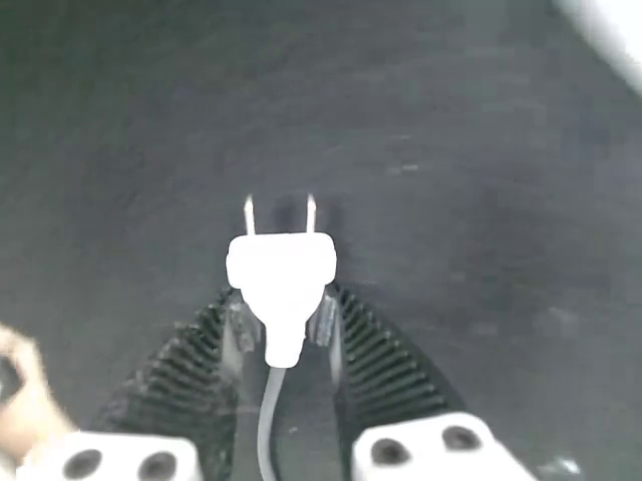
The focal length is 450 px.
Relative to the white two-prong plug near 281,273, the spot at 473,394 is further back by three centimetres.
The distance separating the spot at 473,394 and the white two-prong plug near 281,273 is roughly eight centimetres.
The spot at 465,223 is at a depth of twelve centimetres.
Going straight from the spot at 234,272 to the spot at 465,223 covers six centimetres.
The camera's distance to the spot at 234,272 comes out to eleven centimetres.
